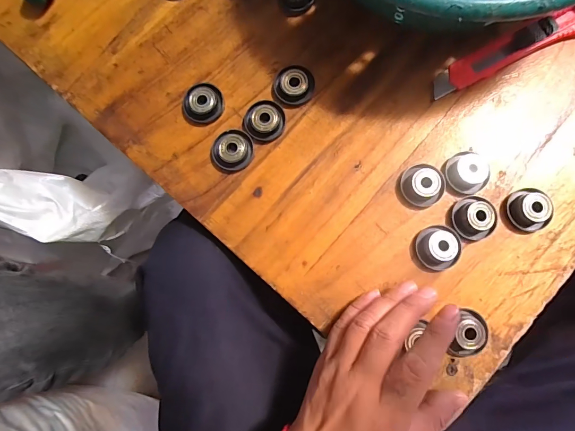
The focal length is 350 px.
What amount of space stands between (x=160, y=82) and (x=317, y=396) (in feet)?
0.89

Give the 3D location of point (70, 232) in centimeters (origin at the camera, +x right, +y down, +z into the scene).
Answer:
(-25.0, 2.0, 41.8)

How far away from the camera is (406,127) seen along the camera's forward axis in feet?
0.90

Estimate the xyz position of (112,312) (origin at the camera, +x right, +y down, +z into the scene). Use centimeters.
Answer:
(-19.4, 10.9, 40.0)

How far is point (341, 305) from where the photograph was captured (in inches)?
10.22

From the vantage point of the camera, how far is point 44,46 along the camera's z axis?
0.31m

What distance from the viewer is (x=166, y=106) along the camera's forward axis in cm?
29.4

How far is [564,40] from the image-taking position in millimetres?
273

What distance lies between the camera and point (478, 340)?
236 mm

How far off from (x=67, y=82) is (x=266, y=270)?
0.756ft

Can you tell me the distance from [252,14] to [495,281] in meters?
0.29

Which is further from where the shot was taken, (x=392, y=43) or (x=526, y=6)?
(x=392, y=43)

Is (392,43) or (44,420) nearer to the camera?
(392,43)

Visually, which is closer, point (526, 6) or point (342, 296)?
point (526, 6)

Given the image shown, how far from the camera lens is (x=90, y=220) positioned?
1.394 feet

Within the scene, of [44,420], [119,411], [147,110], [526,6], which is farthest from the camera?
[119,411]

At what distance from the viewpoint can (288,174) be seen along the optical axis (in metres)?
0.28

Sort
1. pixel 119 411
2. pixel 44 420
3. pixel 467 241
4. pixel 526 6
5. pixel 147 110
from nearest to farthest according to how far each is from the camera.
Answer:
1. pixel 526 6
2. pixel 467 241
3. pixel 147 110
4. pixel 44 420
5. pixel 119 411

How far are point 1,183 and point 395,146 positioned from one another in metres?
0.45

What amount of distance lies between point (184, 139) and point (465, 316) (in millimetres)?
254

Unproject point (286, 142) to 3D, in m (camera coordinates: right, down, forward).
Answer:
(0.000, -0.059, 0.280)

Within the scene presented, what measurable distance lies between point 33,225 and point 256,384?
0.32 meters

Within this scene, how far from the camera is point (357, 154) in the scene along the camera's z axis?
27.4cm
